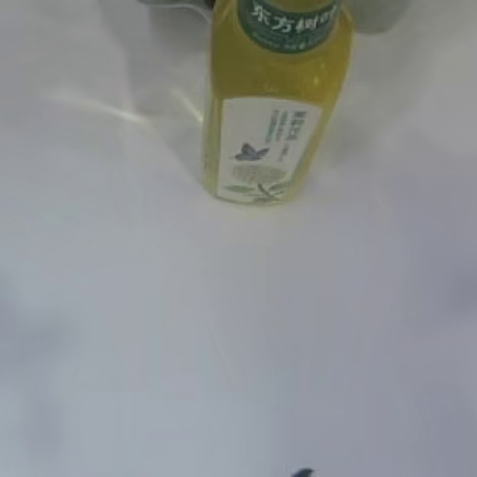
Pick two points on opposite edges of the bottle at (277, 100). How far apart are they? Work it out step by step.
Physical size ≈ 5.8 cm
Edges: (206, 95), (336, 105)
Apparent size = √((336 − 206)² + (105 − 95)²) = 130 px
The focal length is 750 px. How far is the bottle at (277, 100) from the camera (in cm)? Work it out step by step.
Distance from the camera = focal length × physical size / apparent size = 750 × 5.8 / 130 = 33.5 cm
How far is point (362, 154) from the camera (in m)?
0.458
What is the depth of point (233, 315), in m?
0.437
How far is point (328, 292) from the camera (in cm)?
44.1
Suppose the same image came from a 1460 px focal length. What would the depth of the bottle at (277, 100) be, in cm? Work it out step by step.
Distance from the camera = focal length × physical size / apparent size = 1460 × 5.8 / 130 = 65.1 cm
